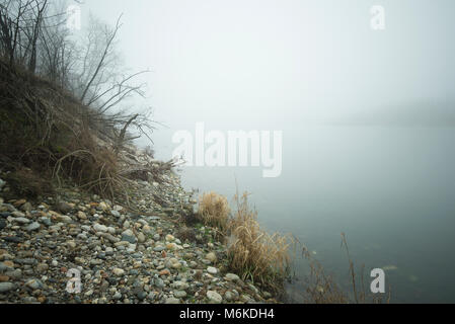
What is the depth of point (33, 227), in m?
2.14
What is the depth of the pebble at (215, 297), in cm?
226.2
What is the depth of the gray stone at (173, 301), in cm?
206.2
